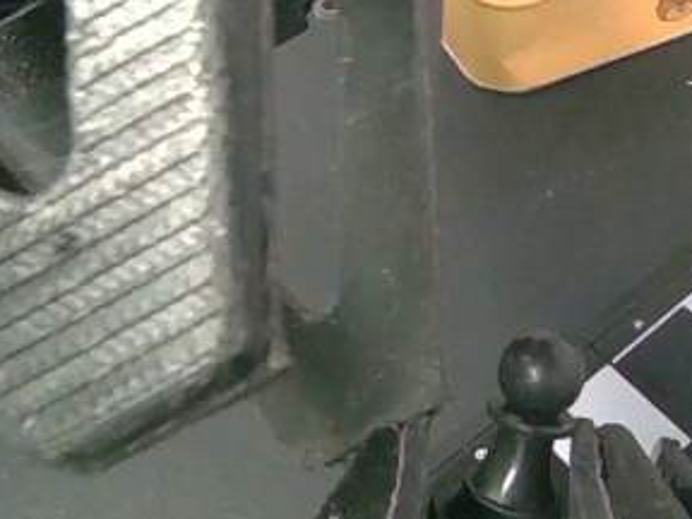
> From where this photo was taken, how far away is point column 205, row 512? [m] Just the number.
0.282
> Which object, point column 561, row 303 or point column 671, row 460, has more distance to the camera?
point column 561, row 303
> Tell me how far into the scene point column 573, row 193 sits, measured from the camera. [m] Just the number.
0.338
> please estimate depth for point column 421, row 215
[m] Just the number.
0.099
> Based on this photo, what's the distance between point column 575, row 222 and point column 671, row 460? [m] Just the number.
0.108
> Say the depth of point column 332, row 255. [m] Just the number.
0.332
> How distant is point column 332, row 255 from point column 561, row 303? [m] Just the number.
0.080
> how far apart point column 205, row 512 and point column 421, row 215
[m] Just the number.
0.204
